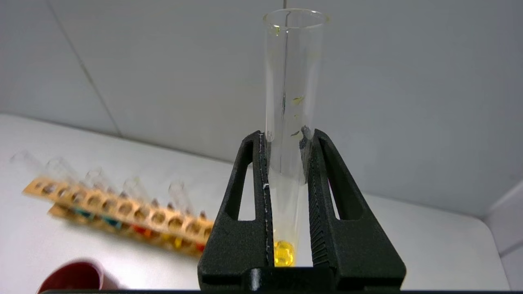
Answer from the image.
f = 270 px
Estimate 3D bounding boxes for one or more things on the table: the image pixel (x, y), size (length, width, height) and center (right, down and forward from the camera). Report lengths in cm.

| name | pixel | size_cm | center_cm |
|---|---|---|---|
| wooden test tube rack | [166, 228] | [33.0, 3.8, 8.9] | [-23.7, 12.5, 45.5] |

